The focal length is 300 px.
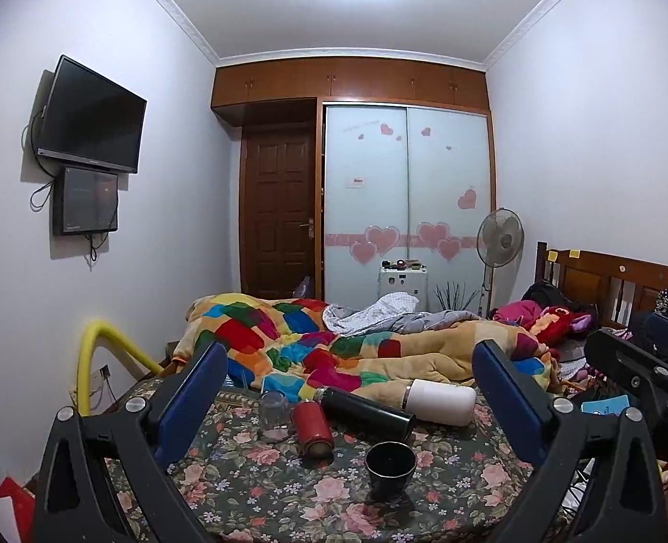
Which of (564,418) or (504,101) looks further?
(504,101)

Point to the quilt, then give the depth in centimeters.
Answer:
(302, 338), 117.0 centimeters

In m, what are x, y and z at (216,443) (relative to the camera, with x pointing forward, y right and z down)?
(0.470, -0.233, 0.335)

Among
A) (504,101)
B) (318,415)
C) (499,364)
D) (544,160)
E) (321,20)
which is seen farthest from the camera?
(504,101)

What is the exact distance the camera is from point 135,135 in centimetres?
121.8

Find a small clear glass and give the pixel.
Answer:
(273, 415)

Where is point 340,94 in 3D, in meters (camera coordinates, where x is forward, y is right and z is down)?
(2.196, 0.043, -1.508)

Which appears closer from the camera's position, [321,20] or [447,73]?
[321,20]

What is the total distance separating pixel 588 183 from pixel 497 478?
5.027ft

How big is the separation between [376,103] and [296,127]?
1022mm

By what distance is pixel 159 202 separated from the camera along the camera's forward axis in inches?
66.48

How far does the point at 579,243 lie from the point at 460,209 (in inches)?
47.67

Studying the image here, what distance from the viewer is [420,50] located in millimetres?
2000

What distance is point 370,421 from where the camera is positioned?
0.490 m

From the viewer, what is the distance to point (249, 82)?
2198 millimetres

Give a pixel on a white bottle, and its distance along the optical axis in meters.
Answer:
(440, 401), 0.495 meters

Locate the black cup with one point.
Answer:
[390, 470]

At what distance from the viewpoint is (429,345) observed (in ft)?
3.118

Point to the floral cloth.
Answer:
(263, 515)

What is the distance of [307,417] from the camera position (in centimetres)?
49.0

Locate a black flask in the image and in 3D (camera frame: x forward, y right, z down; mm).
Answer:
(366, 412), at (502, 58, 264)

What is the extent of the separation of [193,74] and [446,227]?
2504 millimetres

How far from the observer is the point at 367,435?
0.506 metres
